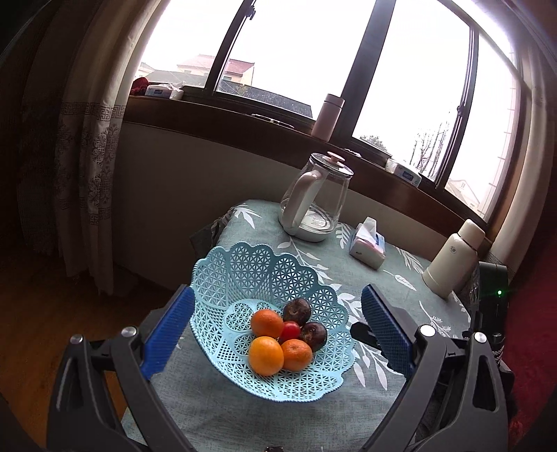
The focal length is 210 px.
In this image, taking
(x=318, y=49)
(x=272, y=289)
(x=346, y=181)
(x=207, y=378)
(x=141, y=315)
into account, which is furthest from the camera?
(x=141, y=315)

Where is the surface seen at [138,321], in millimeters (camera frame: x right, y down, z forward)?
(-662, 446, 798)

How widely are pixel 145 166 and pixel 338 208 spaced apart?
27.71 inches

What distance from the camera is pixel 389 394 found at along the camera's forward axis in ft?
0.676

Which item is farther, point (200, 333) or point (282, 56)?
point (282, 56)

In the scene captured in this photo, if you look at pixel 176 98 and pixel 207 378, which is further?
pixel 176 98

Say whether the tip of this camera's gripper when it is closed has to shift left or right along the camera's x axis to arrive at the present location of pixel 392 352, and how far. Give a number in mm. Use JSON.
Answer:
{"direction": "right", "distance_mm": 50}

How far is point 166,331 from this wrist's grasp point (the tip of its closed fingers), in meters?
0.073

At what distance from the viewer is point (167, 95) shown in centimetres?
58.1

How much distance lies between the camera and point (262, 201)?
634 millimetres

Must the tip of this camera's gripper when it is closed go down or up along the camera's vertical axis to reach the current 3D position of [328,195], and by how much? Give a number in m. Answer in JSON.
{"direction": "up", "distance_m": 0.108}

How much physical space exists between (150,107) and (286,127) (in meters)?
0.512

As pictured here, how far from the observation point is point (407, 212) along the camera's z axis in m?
0.714

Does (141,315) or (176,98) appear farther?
(141,315)

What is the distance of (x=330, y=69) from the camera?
0.649m

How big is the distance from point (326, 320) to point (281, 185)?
0.504 meters

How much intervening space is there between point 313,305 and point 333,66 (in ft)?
2.757

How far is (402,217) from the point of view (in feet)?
2.369

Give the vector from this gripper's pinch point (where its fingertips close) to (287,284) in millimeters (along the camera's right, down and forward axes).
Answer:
(16, 51, 185)

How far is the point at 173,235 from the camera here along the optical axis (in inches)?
31.89

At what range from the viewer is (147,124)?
0.620 metres

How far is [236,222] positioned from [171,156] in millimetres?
432

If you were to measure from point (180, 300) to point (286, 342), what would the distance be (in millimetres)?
169

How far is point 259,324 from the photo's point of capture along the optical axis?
0.221 meters

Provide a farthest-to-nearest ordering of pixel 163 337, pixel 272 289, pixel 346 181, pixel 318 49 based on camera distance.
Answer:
pixel 318 49
pixel 346 181
pixel 272 289
pixel 163 337

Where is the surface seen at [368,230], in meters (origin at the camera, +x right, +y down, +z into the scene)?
(0.259, 0.008, 0.566)

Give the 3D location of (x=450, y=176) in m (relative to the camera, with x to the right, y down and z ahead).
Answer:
(0.838, -0.246, 0.755)
